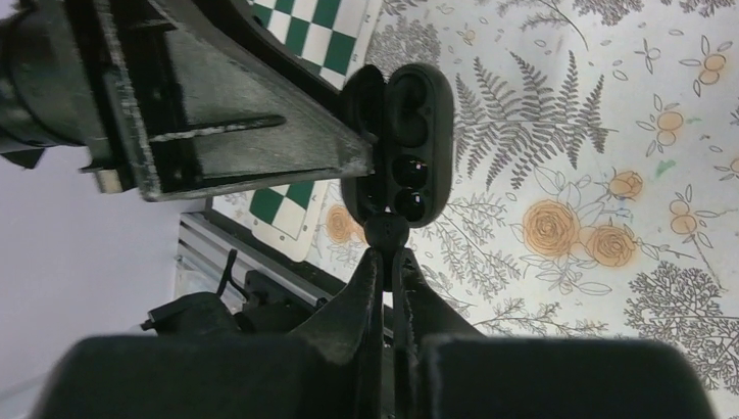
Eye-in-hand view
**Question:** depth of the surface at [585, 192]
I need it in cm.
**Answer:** About 28.3 cm.

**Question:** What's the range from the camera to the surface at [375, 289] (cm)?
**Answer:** About 10.5 cm.

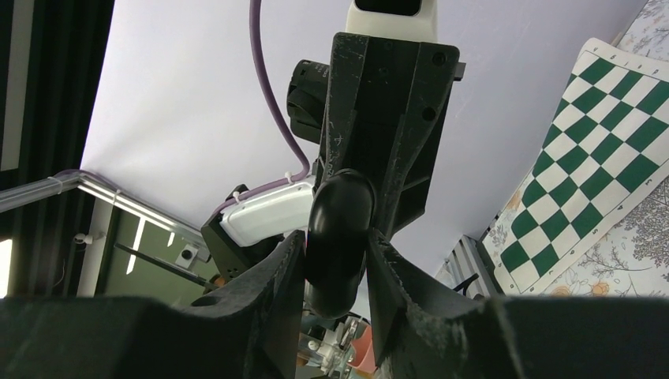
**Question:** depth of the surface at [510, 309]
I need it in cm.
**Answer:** About 3.3 cm.

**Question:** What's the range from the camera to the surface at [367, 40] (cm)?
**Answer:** About 19.4 cm.

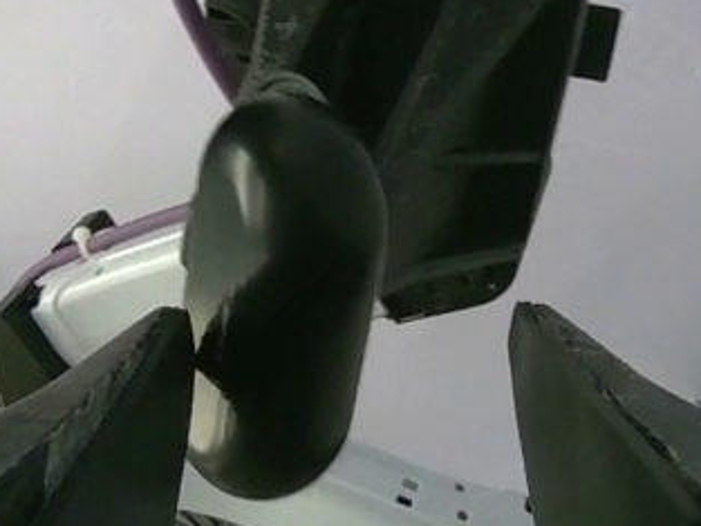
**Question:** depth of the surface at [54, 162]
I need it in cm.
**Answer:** About 82.0 cm.

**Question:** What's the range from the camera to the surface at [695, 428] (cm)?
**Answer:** About 9.4 cm.

